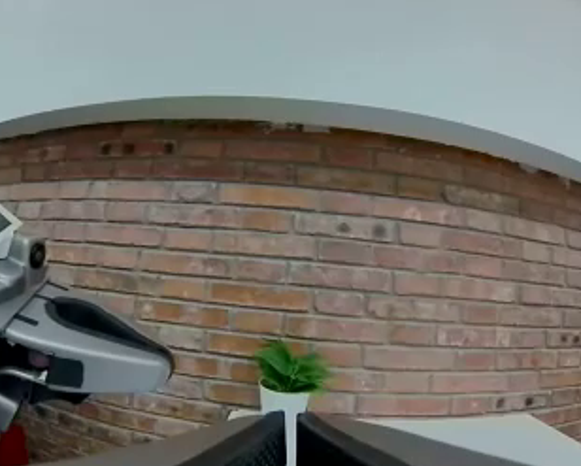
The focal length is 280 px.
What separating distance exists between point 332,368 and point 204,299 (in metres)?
0.355

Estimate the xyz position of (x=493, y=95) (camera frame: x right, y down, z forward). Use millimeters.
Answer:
(492, -350, 591)

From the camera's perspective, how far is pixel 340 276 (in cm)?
66.4

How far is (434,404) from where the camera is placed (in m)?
0.604

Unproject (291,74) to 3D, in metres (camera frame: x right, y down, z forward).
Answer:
(0.003, -0.349, 0.595)

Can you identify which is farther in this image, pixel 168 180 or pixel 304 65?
pixel 168 180

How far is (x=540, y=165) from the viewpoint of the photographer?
658mm

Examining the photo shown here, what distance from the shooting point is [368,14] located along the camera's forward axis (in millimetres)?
626

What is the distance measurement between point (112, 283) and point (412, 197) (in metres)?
0.814

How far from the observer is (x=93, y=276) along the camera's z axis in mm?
679

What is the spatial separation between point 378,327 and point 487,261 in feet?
1.149

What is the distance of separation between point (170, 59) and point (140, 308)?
2.036 ft

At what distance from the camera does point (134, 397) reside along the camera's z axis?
61.5cm

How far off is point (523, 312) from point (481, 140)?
1.563 feet

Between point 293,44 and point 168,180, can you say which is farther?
point 168,180

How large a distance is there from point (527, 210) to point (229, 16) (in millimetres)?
952

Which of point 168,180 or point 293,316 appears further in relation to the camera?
point 168,180

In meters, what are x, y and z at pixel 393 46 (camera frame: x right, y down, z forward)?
(0.242, -0.450, 0.609)

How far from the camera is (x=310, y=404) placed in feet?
2.002

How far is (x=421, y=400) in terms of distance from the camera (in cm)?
60.7

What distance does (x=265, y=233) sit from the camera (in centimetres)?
68.6
